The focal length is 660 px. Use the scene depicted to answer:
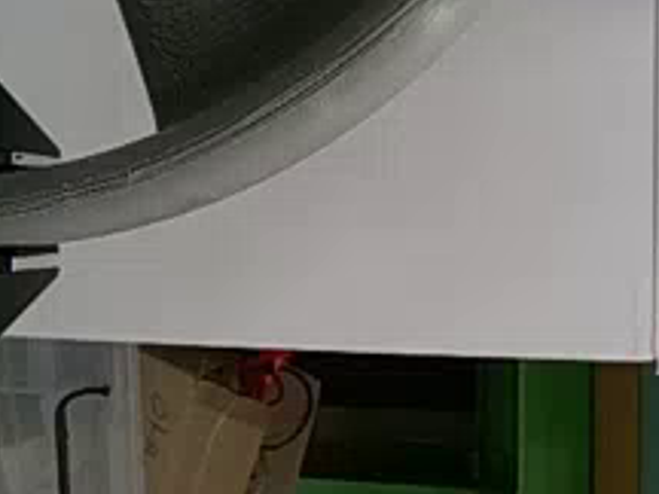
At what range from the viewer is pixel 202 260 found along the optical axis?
17.77 inches

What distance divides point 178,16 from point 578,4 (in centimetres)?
33.5

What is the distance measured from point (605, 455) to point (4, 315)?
1.588 ft

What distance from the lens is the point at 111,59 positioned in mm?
449

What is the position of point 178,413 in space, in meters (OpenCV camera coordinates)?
(-0.184, 0.201, 0.811)

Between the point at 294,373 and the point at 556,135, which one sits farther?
the point at 294,373

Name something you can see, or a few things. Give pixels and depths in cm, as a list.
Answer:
- white panel [407, 251]: 42.8 cm
- gray spoked wheel [285, 132]: 11.4 cm

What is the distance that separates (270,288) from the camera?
0.445 m

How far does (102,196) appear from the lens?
11.6 centimetres

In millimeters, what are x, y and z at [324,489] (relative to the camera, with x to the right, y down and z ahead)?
(-9, 427, 1186)

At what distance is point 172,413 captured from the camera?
0.812 metres

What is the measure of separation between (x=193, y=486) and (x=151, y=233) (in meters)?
0.467

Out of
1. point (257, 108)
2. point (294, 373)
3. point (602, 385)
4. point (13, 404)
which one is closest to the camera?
point (257, 108)

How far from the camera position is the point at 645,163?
400 mm

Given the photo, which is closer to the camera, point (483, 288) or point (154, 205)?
point (154, 205)

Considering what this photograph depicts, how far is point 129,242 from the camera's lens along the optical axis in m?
0.459

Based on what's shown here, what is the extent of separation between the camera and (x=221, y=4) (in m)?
0.135

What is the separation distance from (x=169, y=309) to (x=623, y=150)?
31.4 centimetres
